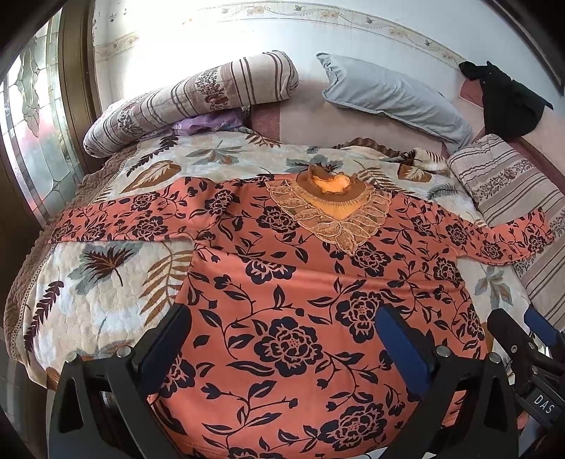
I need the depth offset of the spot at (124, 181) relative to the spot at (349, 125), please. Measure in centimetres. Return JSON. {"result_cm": -14.2}
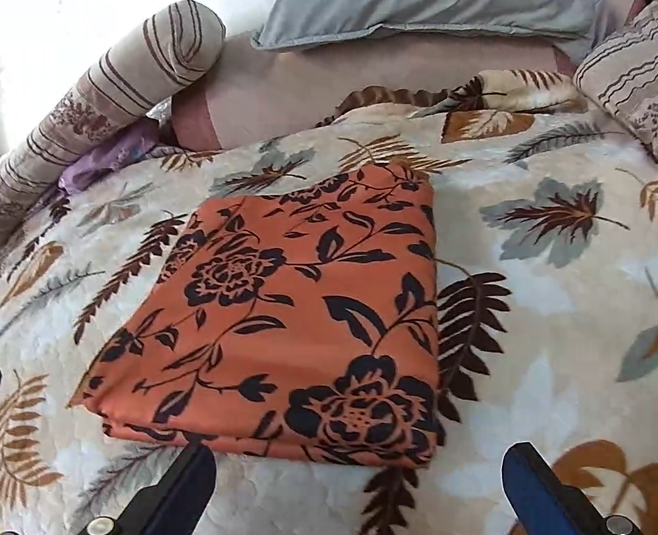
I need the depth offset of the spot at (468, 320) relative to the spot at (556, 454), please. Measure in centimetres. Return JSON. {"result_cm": 9.6}
